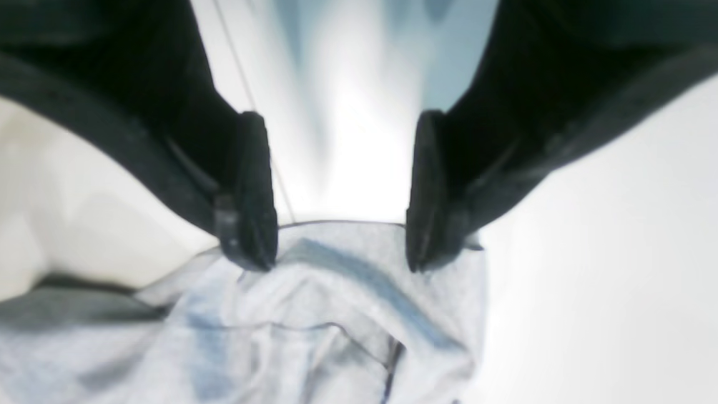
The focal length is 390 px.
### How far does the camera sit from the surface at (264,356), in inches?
9.4 inches

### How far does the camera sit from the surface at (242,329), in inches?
9.3 inches

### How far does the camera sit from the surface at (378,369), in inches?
9.3 inches

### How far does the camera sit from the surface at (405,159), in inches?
8.4 inches

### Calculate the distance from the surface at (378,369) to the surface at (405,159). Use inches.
5.1 inches

